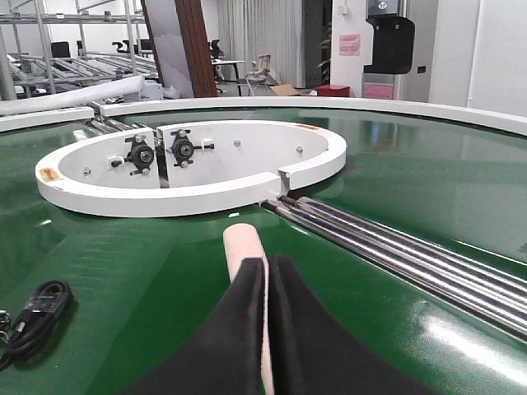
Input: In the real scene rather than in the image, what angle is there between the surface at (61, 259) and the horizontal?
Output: 0°
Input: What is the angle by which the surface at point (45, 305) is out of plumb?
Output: 82°
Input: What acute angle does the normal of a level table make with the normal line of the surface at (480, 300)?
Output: 1°
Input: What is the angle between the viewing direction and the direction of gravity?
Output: 68°
